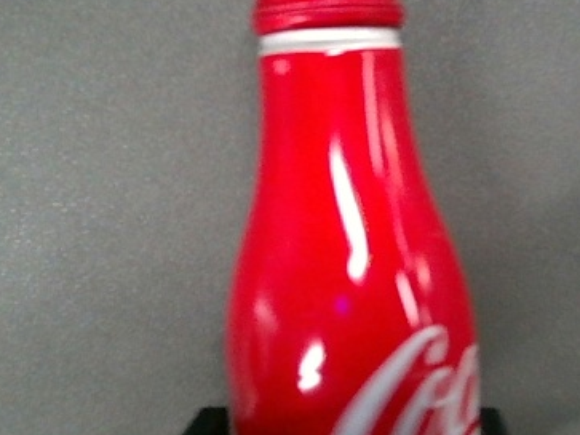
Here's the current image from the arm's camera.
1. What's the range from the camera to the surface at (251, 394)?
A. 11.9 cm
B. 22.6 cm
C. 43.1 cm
A
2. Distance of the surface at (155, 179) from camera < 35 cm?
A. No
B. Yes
B
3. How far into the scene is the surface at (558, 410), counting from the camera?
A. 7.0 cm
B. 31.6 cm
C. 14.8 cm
C
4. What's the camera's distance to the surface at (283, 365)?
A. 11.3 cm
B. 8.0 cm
A
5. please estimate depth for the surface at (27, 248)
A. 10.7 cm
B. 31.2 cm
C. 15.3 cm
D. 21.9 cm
C
